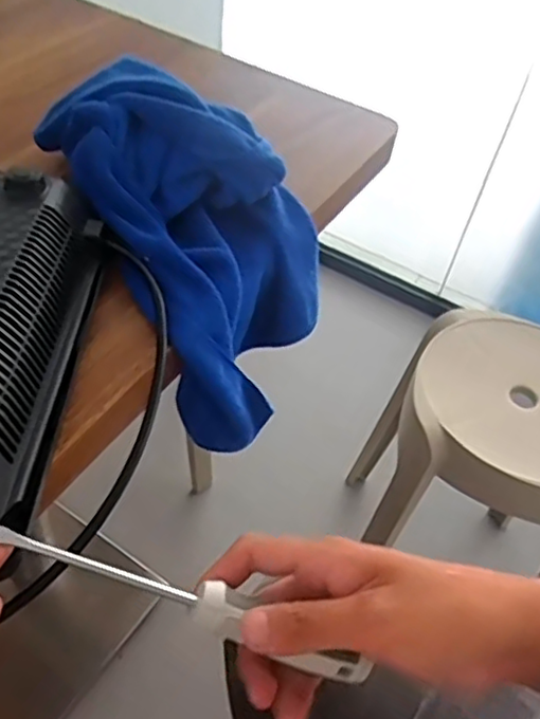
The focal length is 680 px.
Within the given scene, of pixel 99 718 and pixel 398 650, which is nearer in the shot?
pixel 398 650

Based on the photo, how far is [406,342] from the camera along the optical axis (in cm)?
152.2

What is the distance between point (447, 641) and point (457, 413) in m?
0.51

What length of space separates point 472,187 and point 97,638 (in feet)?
3.69

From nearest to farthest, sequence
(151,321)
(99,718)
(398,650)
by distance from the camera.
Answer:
(398,650)
(151,321)
(99,718)

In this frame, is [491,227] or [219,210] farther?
[491,227]

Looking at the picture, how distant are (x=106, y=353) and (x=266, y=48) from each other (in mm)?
1356

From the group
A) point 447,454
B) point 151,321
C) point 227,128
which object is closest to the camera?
point 151,321

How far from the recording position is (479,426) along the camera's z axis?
30.43 inches

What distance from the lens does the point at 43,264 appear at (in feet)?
1.29

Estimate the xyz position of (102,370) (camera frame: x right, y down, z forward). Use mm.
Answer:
(-100, 7, 401)

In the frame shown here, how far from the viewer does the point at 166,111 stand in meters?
0.47

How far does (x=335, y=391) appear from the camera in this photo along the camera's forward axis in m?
1.45

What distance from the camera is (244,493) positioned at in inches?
44.99

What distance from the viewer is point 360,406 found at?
1.44 meters

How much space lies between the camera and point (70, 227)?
1.394 feet

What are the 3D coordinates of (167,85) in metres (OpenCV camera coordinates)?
(-0.073, -0.194, 0.482)

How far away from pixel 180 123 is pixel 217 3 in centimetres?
117.1

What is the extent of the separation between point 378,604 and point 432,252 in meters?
1.35

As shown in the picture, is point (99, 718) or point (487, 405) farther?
point (99, 718)

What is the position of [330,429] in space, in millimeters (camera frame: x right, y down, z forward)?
(124, 145, 1405)

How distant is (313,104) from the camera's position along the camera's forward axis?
68.4cm

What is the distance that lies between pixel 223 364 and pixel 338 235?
49.11 inches
